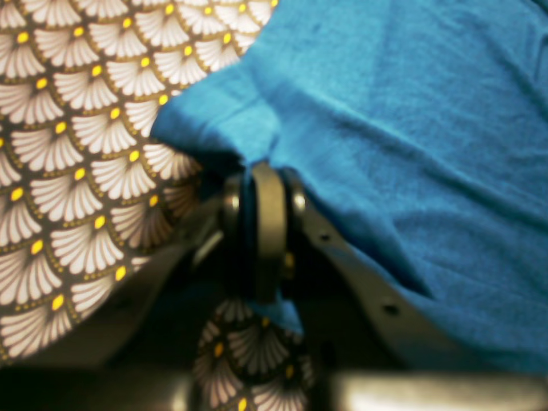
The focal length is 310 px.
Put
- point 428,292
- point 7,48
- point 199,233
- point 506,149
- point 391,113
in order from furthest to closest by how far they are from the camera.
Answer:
point 506,149 > point 391,113 > point 428,292 > point 7,48 > point 199,233

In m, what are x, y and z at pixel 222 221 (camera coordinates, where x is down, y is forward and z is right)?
(0.005, 0.092, -0.016)

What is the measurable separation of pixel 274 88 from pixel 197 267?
0.157 m

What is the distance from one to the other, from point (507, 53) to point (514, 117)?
7.2 centimetres

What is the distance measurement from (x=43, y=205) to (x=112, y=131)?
0.170 ft

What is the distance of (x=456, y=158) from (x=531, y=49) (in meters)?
0.192

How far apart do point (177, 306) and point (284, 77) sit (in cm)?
17.7

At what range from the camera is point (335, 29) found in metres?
0.243

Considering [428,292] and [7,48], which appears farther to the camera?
[428,292]

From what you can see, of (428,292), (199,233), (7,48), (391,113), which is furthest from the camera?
(391,113)

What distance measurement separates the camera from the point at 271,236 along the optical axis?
92 millimetres

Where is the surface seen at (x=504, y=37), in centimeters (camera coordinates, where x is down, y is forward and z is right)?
(-16.6, 31.8, 22.7)

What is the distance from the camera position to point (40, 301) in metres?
0.133

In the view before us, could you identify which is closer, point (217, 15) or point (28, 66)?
point (28, 66)

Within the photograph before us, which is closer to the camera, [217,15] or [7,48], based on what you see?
[7,48]

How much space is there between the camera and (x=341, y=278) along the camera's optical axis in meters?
0.074

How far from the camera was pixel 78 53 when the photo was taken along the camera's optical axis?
0.169 metres

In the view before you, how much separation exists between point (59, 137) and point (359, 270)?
0.531 ft

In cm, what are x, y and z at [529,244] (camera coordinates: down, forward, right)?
(3.0, 24.8, 19.6)

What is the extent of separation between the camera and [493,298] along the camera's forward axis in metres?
0.221

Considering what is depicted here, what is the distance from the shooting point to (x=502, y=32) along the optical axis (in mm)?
318

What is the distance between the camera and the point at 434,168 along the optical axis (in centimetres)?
23.1

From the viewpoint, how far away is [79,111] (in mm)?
161
